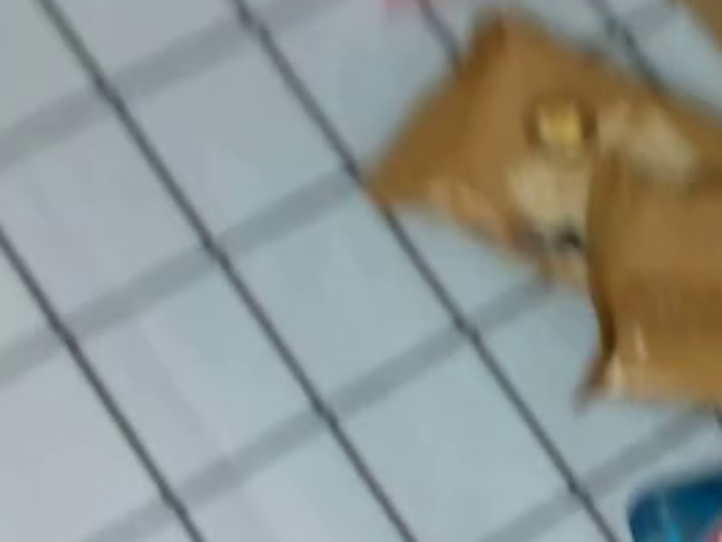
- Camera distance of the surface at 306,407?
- Approximately 40.3 centimetres.
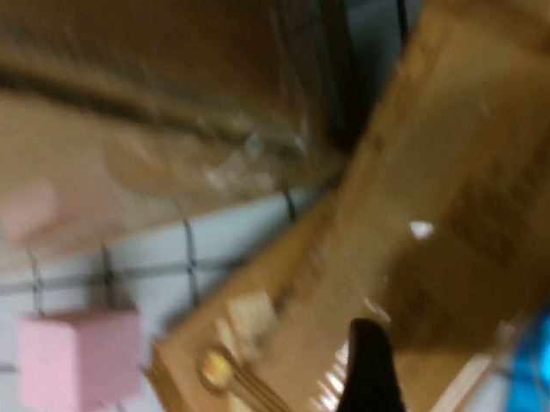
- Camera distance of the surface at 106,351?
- Approximately 21.9 centimetres.
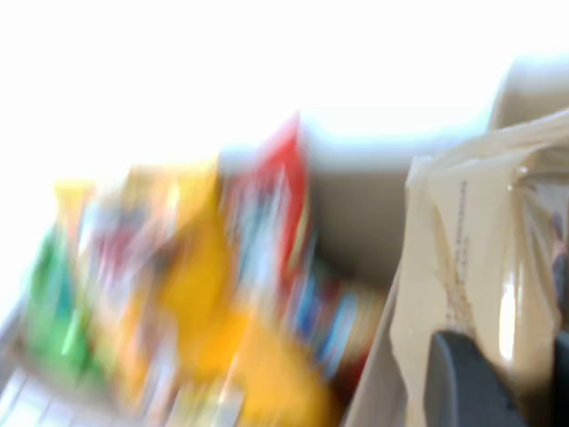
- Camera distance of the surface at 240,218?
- Approximately 43.3 centimetres.
